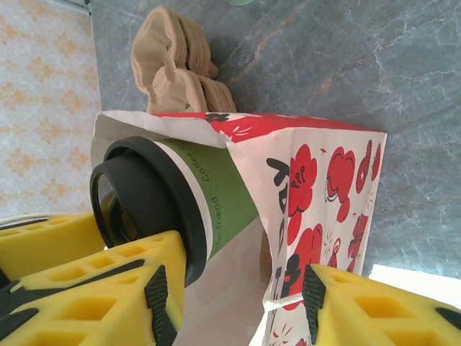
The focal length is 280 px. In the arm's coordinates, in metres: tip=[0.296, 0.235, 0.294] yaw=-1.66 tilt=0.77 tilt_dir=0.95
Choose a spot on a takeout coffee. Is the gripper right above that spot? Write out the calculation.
Takeout coffee: at (216, 194)
Where the gripper would land: (396, 184)
Error right in the picture ≈ -0.040 m
Error up in the picture ≈ 0.019 m (measured parallel to the ground, though from here the point appears below the landing spot)
Picture right, in the arm's axes = (cos(yaw), sin(yaw)) = (cos(-1.66), sin(-1.66)) = (-0.089, -0.996)
Picture up, in the arm's axes = (-sin(yaw), cos(yaw)) = (0.996, -0.089)
Move = error right · picture right + error up · picture up = -0.040 · (-0.089, -0.996) + 0.019 · (0.996, -0.089) = (0.022, 0.038) m
Goal = tip + move = (0.296, 0.235) + (0.022, 0.038) = (0.318, 0.273) m
Distance to move = √(0.022² + 0.038²) = 0.044 m
Lined up (within 0.02 m)? 0.044 ≥ 0.02, so no
